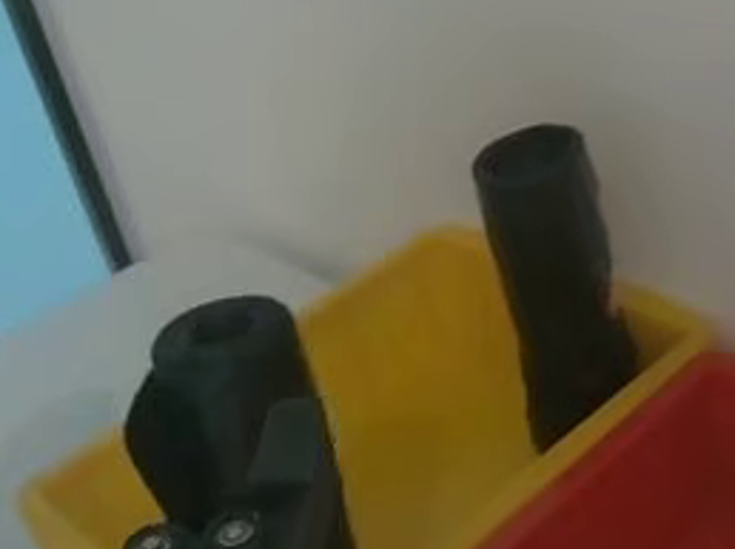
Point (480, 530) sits 15.2 in from the camera.
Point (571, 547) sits 15.8 in from the camera.
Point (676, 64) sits 15.8 in from the camera.
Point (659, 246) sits 18.0 in from the camera.
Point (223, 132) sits 28.3 in from the camera.
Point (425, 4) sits 19.6 in from the camera.
